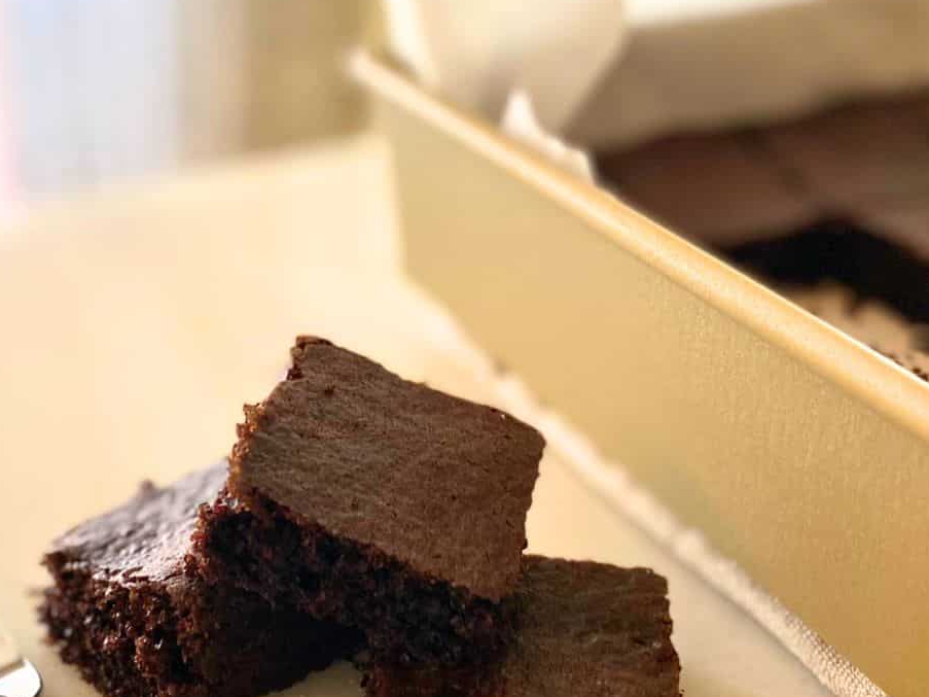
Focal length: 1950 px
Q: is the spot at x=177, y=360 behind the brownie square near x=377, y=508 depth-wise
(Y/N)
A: Y
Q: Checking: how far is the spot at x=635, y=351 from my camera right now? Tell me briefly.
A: It's about 33.4 cm away.
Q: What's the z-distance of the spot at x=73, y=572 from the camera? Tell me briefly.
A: I'd estimate 30.6 cm.
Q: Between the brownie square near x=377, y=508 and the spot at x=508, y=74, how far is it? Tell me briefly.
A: Roughly 14.5 cm in a straight line.
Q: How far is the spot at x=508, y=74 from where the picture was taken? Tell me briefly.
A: 39.3 cm from the camera.
